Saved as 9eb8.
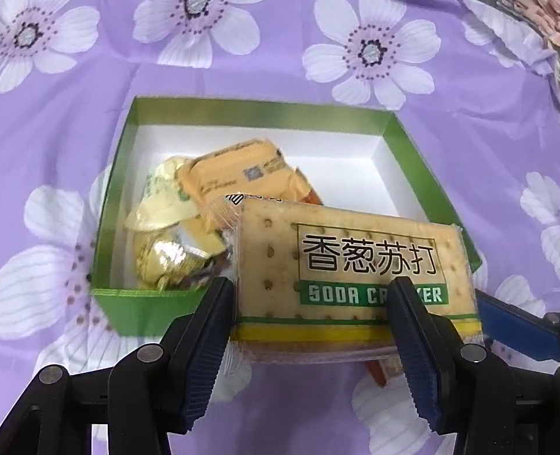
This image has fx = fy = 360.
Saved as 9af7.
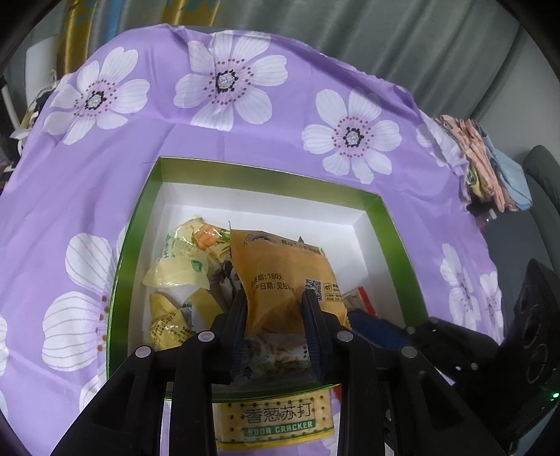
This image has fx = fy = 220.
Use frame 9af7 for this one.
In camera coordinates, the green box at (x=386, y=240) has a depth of 9.6 inches.
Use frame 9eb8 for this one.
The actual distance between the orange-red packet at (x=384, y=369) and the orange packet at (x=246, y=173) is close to 6.8 inches.
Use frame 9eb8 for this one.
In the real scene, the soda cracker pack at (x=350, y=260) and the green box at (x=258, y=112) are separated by 9.7 inches, point to point.
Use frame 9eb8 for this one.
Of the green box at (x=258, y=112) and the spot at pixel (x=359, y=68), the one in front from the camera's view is the green box at (x=258, y=112).
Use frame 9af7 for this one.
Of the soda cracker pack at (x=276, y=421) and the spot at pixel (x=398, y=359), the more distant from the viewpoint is the soda cracker pack at (x=276, y=421).
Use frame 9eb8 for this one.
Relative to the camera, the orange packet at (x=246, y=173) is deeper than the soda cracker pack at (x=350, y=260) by 5.5 inches.
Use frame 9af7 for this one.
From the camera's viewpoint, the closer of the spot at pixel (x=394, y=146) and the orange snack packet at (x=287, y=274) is the orange snack packet at (x=287, y=274).
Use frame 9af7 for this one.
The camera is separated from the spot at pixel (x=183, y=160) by 7.3 inches.
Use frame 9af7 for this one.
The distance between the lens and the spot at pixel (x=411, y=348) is 2.5 inches.
